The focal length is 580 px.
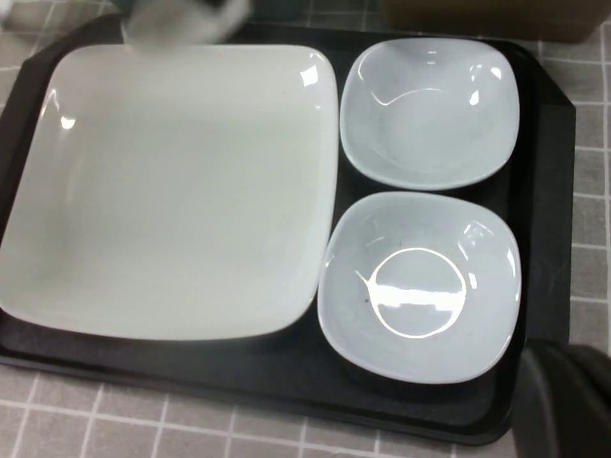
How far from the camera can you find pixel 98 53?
19.47 inches

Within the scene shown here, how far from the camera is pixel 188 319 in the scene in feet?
1.336

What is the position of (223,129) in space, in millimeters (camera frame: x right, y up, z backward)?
(-64, 79, -465)

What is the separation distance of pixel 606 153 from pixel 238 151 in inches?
10.89

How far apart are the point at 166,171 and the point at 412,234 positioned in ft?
0.648

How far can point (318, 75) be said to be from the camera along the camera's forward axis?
461 mm

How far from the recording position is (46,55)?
0.495 m

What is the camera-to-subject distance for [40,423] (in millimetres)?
407

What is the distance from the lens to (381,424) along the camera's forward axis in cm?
36.2

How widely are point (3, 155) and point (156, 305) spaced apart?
170 millimetres

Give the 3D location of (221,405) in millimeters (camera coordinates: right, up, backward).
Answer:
(-57, -119, -394)

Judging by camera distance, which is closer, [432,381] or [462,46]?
[432,381]

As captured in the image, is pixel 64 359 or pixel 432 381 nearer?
pixel 432 381

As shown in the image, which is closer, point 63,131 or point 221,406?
point 221,406

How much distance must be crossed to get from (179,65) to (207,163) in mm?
95

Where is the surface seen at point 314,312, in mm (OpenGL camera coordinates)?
(6, -59, -403)

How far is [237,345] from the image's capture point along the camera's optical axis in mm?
404

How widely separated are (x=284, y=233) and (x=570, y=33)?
0.272 m

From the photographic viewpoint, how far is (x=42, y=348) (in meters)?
0.425

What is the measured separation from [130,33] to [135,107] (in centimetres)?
7.0

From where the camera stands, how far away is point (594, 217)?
0.397 meters
